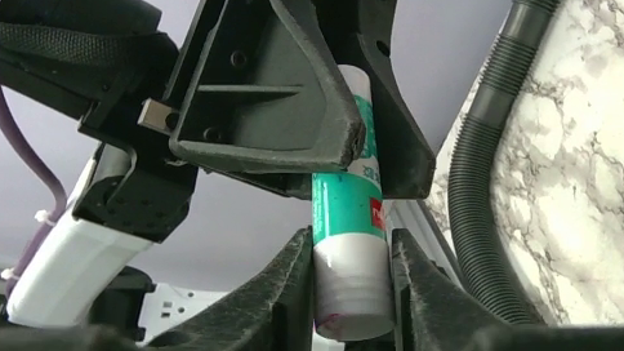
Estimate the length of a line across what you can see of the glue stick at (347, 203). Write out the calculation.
Physical size: about 1.8 cm
Opposite edges: (312, 204), (382, 203)
Apparent size = sqrt((382 - 312)^2 + (204 - 203)^2) = 70 px
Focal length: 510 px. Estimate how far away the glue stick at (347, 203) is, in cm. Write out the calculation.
Distance from the camera = focal length * physical size / apparent size = 510 * 1.8 / 70 = 13.1 cm
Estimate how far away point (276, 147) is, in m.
0.149
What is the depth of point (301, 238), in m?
0.132
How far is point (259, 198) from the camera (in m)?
0.766
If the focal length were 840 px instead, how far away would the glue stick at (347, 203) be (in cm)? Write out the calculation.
Distance from the camera = focal length * physical size / apparent size = 840 * 1.8 / 70 = 21.6 cm
